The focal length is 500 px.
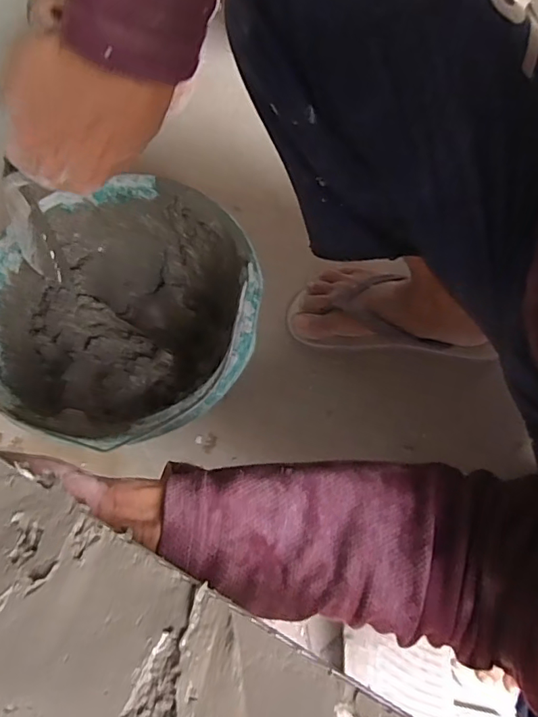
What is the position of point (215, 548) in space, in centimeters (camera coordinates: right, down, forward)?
(-2.7, 9.1, 24.8)

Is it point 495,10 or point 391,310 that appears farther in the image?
point 391,310

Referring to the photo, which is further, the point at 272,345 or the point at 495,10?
the point at 272,345

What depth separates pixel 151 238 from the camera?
1.820ft

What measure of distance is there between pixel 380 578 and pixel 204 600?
4.60 inches

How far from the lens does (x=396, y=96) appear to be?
1.077 ft

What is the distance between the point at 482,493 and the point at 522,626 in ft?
0.25

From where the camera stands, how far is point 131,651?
17.1 centimetres

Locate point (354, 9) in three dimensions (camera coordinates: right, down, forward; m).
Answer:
(0.051, -0.213, 0.298)

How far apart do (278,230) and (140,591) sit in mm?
582

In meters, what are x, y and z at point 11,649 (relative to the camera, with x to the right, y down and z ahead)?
(-0.086, 0.096, 0.166)

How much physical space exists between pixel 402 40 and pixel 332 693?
1.118ft

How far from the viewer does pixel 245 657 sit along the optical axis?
0.17 m

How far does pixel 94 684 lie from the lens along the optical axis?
0.541 feet

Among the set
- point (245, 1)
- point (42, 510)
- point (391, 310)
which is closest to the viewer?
point (42, 510)

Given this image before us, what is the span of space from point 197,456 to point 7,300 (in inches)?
10.37

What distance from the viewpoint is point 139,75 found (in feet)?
0.77

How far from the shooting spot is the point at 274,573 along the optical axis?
259 mm

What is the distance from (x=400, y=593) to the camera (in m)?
0.27

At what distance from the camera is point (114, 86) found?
0.24m

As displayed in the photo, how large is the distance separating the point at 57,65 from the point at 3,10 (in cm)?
79.1

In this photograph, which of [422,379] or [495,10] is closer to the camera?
[495,10]

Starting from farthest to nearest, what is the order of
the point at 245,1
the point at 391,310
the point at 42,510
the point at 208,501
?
the point at 391,310 → the point at 245,1 → the point at 208,501 → the point at 42,510
